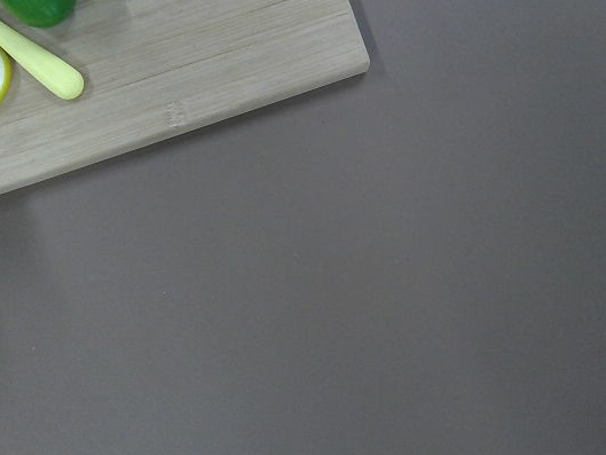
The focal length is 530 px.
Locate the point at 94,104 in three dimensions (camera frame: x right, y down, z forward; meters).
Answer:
(-0.144, -0.085, 0.369)

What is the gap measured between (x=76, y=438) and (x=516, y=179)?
368mm

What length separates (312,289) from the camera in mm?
387

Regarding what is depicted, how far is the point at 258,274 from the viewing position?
0.387m

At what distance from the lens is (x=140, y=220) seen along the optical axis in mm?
385

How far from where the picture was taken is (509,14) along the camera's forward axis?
39.5 cm

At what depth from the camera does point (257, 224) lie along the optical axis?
387mm

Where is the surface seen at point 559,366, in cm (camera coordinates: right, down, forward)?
(18.9, 10.2, 39.1)

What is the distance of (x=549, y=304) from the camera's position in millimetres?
392

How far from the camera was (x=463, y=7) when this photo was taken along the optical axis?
0.394m

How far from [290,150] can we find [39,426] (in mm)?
264

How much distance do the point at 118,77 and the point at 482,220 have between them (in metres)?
0.280

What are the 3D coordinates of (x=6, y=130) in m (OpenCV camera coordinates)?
(-0.204, -0.067, 0.368)

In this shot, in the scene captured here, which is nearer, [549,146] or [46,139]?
[46,139]

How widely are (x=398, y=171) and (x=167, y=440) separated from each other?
0.833 ft

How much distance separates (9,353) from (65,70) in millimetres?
202

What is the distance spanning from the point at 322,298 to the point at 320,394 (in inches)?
2.71

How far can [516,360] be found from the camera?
0.391 meters

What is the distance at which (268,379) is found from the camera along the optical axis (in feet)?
1.265
